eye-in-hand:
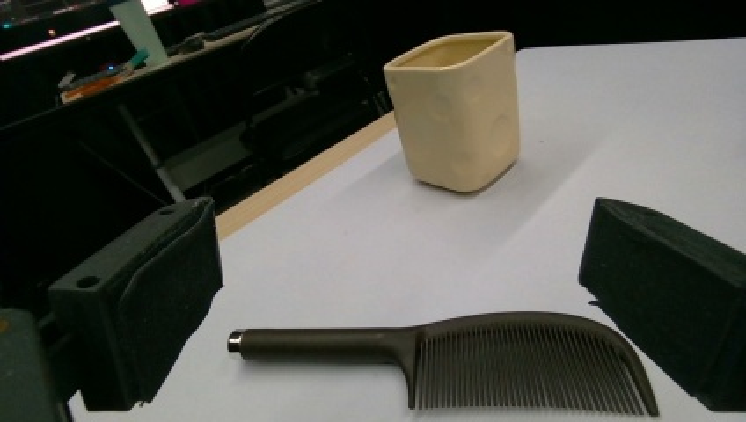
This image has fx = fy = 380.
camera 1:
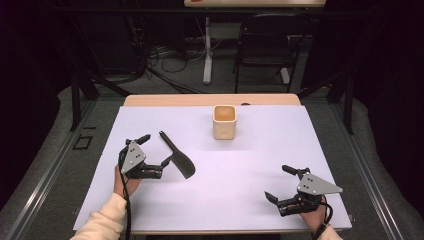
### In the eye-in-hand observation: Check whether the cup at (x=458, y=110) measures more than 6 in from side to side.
No.

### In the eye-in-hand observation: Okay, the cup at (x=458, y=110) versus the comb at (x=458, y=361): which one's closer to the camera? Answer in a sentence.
Of the cup at (x=458, y=110) and the comb at (x=458, y=361), the shallower in depth is the comb.

